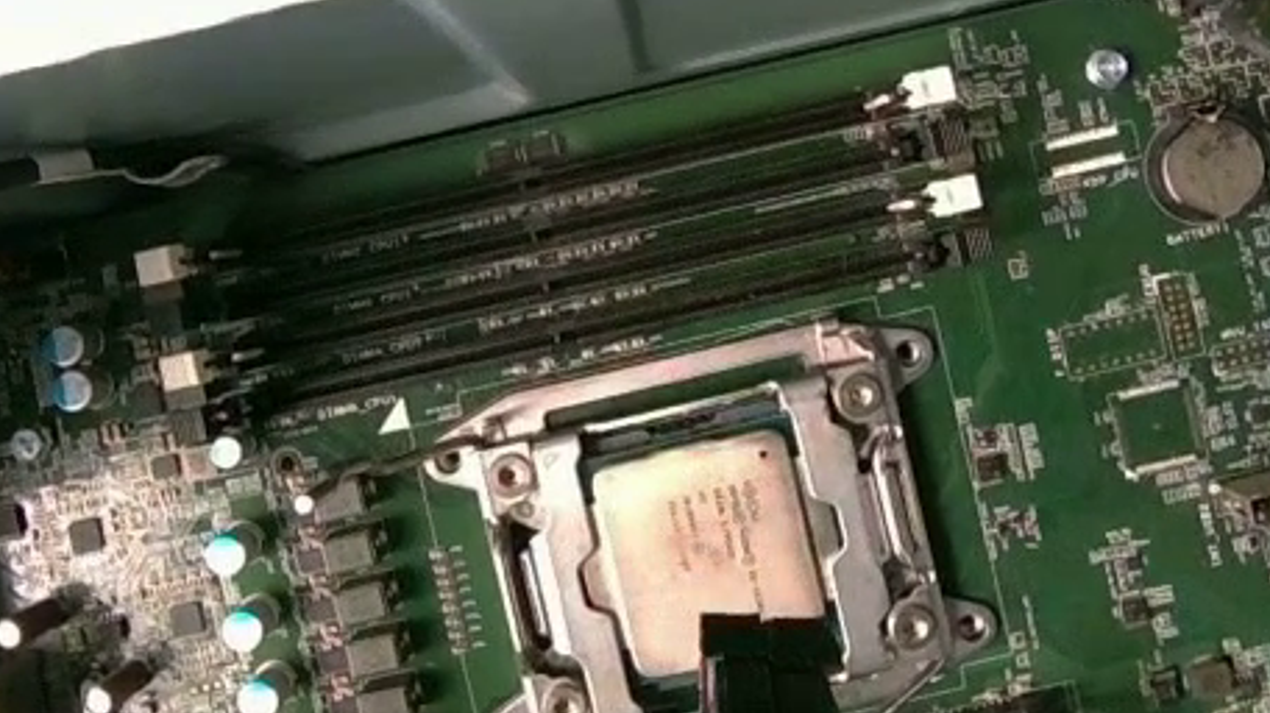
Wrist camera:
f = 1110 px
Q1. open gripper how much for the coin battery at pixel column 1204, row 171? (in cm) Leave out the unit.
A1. 2.2

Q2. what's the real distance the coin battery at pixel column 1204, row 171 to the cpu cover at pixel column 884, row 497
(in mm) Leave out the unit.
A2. 89

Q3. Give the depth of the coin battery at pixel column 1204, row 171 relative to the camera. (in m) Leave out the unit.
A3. 0.215

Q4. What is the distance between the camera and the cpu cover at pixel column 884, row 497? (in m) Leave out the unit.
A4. 0.213

